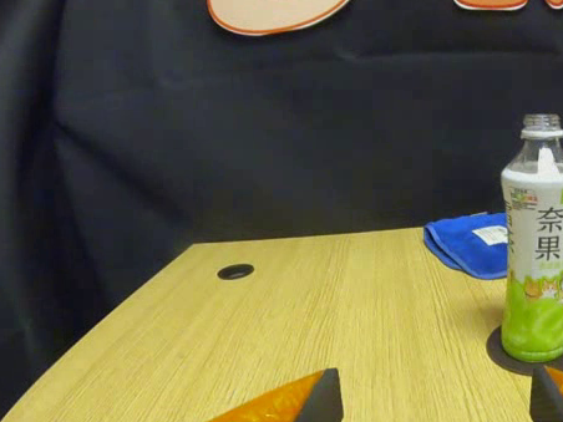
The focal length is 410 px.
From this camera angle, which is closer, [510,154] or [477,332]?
[477,332]

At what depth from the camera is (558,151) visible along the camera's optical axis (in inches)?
9.15

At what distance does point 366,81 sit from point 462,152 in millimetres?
212

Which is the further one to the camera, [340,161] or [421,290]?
[340,161]

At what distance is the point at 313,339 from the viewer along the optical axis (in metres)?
0.405

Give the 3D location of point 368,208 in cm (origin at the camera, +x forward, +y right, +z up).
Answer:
(68.0, 15.0, 0.5)

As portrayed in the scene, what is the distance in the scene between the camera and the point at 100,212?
751mm

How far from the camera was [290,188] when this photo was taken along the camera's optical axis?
688 mm

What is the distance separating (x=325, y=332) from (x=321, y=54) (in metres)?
0.466

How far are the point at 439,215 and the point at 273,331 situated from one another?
1.303 feet

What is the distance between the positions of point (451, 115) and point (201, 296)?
1.646 ft

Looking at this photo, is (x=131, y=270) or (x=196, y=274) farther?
(x=131, y=270)

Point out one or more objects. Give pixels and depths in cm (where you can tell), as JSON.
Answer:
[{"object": "worktop", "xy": [383, 324], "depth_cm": 40.4}, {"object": "water bottle", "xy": [543, 243]}]

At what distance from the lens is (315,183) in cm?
67.8

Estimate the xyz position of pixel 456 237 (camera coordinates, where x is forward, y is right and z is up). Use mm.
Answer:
(567, 267, -47)

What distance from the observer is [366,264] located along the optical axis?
564 mm

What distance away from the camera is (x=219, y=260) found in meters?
0.676

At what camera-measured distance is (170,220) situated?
74.2cm
